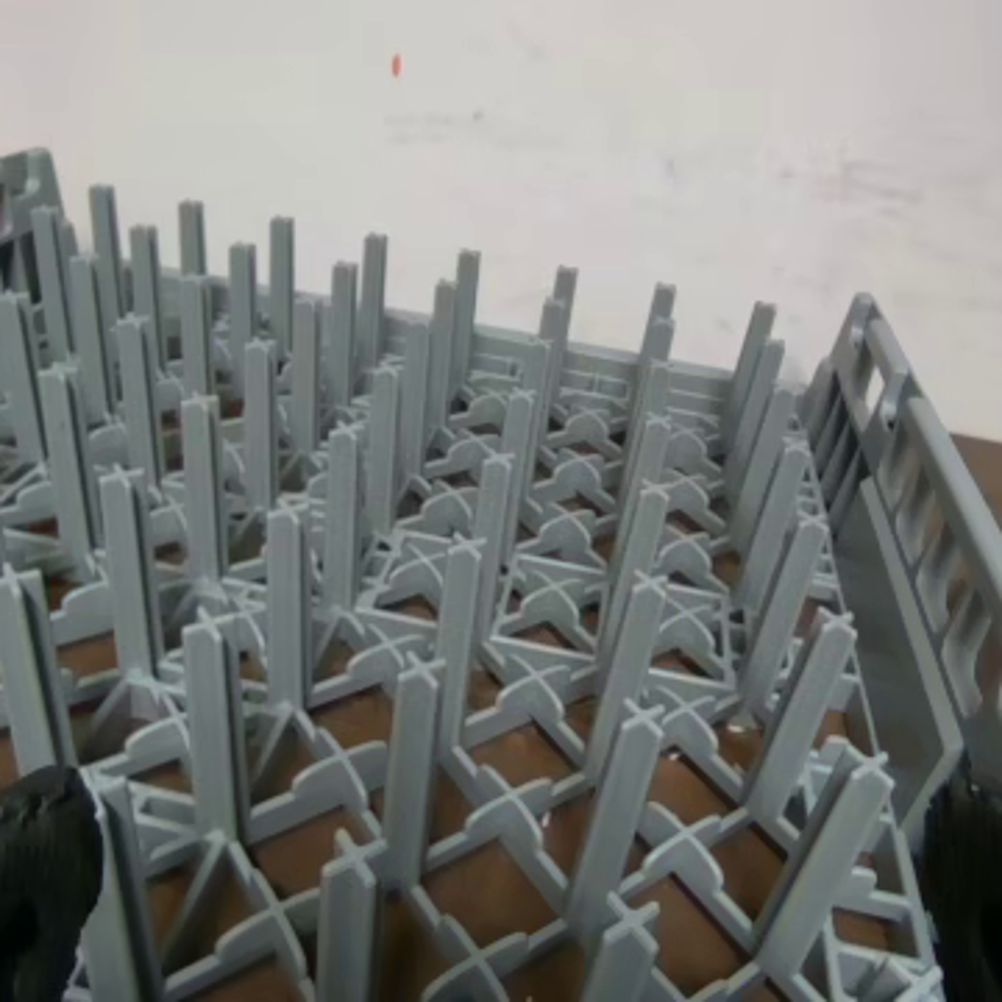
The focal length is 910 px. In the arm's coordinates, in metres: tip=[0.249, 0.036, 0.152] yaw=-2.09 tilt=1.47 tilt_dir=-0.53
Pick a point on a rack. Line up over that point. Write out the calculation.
Rack: at (443, 641)
Spot straight below the gripper: below the image
Gap right in the image ~ -0.003 m
Gap up in the image ~ 0.147 m
Image right, in the arm's axes = (cos(yaw), sin(yaw)) = (cos(-2.09), sin(-2.09)) = (-0.496, -0.868)
Image up, in the arm's axes = (-sin(yaw), cos(yaw)) = (0.868, -0.496)
Move = gap right * image right + gap up * image up = -0.003 * (-0.496, -0.868) + 0.147 * (0.868, -0.496) = (0.129, -0.070) m
New position = tip + move = (0.249, 0.036) + (0.129, -0.070) = (0.378, -0.034) m
Length of the move = sqrt(0.129**2 + (-0.070)**2) = 0.147 m
Lined up already (within 0.02 m)? 0.147 >= 0.02, so no
